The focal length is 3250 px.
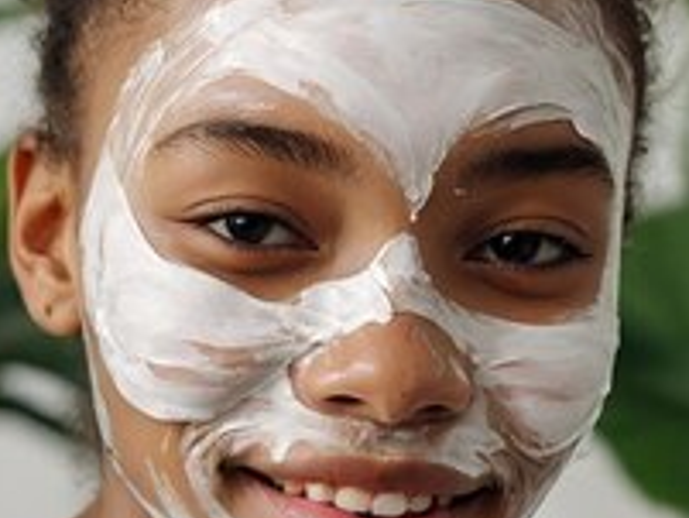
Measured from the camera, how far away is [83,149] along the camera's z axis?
1.08 m

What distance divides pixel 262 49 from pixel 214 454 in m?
0.13

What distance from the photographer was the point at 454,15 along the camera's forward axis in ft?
3.36

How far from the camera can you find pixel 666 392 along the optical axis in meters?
1.70

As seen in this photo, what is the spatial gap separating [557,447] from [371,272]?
0.30 feet

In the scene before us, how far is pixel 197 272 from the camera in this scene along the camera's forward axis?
3.34ft

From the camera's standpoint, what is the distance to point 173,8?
1040 millimetres

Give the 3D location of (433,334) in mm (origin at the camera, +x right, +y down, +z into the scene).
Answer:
(28, 23, 1004)

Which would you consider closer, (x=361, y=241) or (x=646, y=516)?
(x=361, y=241)

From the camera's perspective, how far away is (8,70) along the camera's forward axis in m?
2.12

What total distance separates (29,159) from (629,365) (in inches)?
25.4

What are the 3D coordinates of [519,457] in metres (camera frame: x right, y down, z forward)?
(0.06, 0.06, 1.03)

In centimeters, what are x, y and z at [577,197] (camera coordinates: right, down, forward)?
(8, -2, 105)

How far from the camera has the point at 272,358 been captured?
3.31 ft

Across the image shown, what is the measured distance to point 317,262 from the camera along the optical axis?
3.32ft

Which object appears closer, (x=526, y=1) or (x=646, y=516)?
(x=526, y=1)

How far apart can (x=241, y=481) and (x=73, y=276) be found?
0.37 ft

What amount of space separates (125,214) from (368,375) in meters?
0.11

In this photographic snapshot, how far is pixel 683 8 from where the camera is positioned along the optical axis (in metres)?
1.86

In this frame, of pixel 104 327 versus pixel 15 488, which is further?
pixel 15 488

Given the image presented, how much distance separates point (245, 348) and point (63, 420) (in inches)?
29.7
